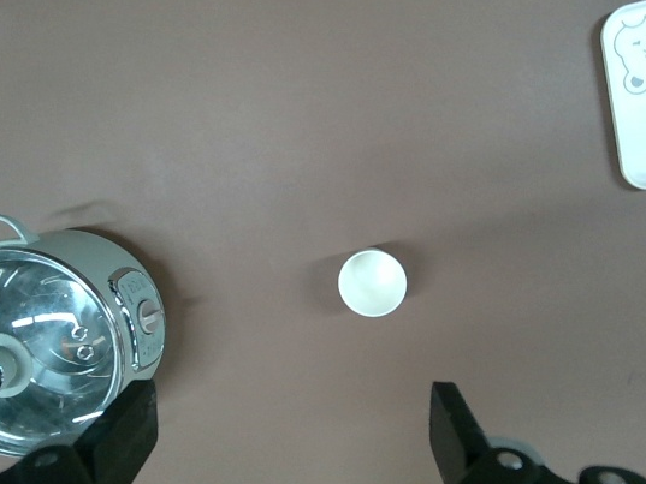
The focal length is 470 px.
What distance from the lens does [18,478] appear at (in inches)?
3.96

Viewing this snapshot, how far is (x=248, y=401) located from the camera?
65.0 cm

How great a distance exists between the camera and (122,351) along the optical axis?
0.519m

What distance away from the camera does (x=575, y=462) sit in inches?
25.01

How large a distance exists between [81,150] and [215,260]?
0.230m

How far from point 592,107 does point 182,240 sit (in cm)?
54.9

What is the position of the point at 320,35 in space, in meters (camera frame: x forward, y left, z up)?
(0.574, 0.003, 0.258)

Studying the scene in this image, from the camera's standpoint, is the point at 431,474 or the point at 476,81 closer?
the point at 476,81

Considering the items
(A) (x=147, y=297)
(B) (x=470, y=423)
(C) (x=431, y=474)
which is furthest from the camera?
(C) (x=431, y=474)

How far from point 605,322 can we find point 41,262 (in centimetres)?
69.0

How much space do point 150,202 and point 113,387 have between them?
23.5 centimetres

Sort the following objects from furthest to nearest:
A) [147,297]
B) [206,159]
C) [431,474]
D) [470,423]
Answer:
[431,474], [206,159], [147,297], [470,423]

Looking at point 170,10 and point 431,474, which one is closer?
point 170,10

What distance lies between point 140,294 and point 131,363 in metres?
0.079

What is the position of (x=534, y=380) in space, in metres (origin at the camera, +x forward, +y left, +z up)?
(0.622, -0.282, -0.184)

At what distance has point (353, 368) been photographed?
635mm

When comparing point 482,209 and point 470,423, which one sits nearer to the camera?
point 470,423

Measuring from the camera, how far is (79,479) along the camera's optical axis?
9.8cm

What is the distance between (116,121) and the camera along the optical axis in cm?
60.4

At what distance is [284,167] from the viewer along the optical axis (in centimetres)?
60.0

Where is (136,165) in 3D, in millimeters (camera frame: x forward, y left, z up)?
(611, 246, 102)

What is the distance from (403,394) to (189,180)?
1.329 feet

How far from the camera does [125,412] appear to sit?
0.423 ft
